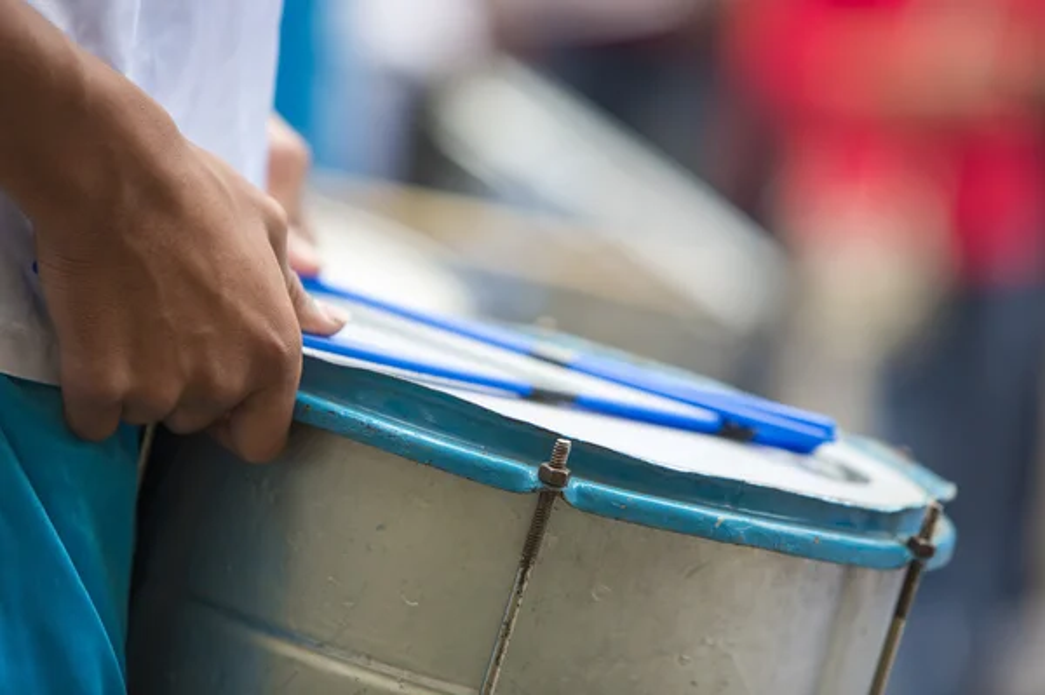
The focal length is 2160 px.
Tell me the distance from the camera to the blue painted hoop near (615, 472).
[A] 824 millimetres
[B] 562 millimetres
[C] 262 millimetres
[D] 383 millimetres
[A] 824 millimetres
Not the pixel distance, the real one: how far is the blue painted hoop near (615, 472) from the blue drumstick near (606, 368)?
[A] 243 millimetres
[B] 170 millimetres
[B] 170 millimetres
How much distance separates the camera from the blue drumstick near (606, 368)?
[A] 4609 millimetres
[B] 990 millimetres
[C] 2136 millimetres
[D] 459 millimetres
[B] 990 millimetres
